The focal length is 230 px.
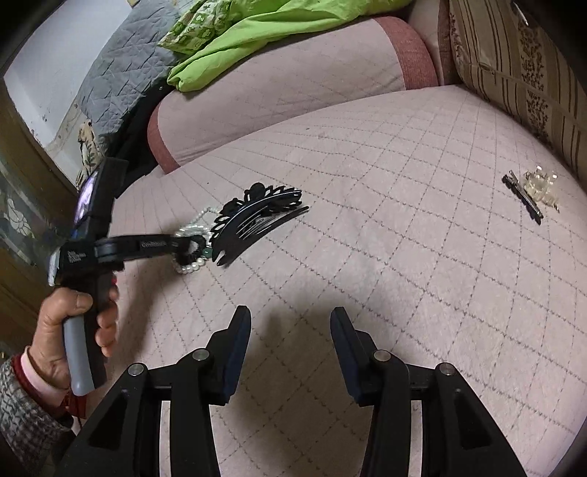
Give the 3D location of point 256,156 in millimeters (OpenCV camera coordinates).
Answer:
(-57, -162, 351)

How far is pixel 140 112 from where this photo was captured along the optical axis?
19.78 inches

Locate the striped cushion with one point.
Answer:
[520,62]

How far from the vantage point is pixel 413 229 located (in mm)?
166

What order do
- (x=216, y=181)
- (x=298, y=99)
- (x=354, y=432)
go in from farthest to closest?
(x=298, y=99) > (x=216, y=181) > (x=354, y=432)

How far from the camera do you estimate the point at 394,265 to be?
0.511ft

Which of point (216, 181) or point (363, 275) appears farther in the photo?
point (216, 181)

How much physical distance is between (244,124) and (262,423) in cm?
55.3

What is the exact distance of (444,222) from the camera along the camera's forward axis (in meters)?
0.155

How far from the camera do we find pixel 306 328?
15.7cm

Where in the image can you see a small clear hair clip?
(539, 185)

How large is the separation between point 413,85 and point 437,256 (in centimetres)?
45.3

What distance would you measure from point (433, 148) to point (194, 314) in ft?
1.065

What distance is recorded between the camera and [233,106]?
43.5cm

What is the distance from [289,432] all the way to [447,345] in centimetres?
11.5

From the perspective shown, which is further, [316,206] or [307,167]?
[307,167]

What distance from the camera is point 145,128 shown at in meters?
0.520

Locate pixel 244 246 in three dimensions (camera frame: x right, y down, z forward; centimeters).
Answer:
(-4.7, -0.7, 22.9)

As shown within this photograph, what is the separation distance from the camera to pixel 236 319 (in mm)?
103
